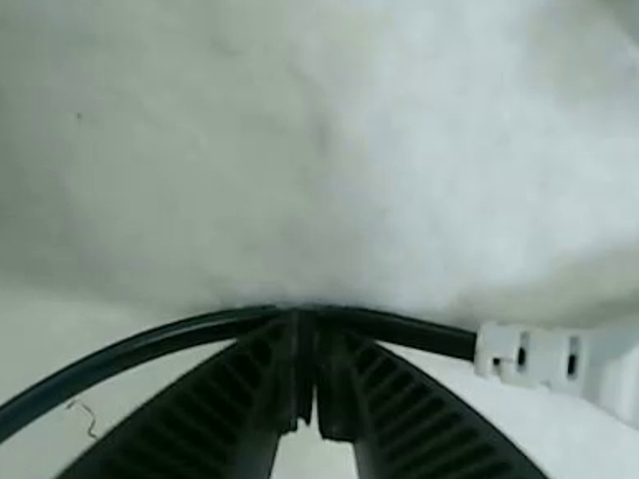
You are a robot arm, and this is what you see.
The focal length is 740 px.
(1) From this vantage point, how far off is the spot at column 400, row 180?
Solution: 13.3 centimeters from the camera.
(2) Which has the lower depth value, the spot at column 388, row 311 or the spot at column 359, row 344?
Solution: Looks like the spot at column 359, row 344.
(3) Camera-to-spot at column 314, row 190 range?
Solution: That's 13.5 centimeters.
(4) What's the spatial distance between the spot at column 568, row 172 and the spot at column 481, row 246?
Solution: Best guess: 2.1 centimeters.
(5) Let me know the depth of the spot at column 481, row 246.
Solution: Somewhere near 13.9 centimeters.
(6) What's the 3D distance the spot at column 400, row 180 to the spot at column 359, row 344?
Solution: I'd say 3.1 centimeters.
(7) How far is the spot at column 591, row 410 away from the spot at column 314, row 190?
Solution: Approximately 7.6 centimeters.
